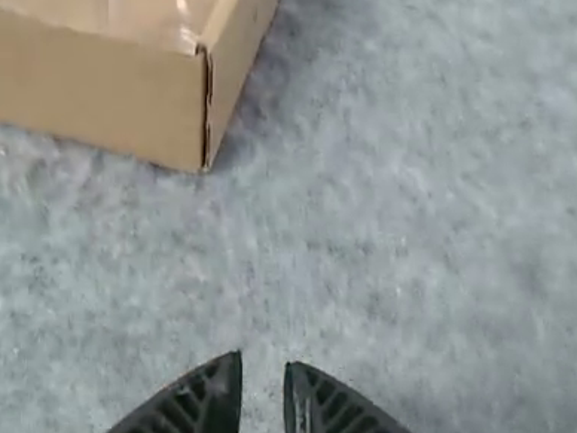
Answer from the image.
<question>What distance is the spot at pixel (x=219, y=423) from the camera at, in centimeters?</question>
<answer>11.2 cm</answer>
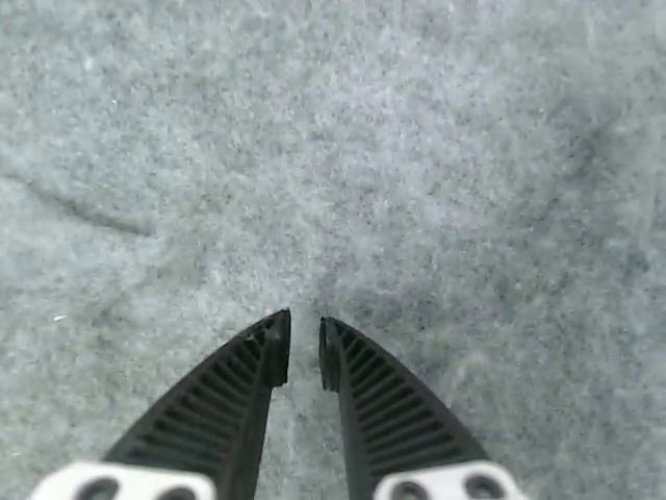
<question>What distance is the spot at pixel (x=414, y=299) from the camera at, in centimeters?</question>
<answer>13.7 cm</answer>
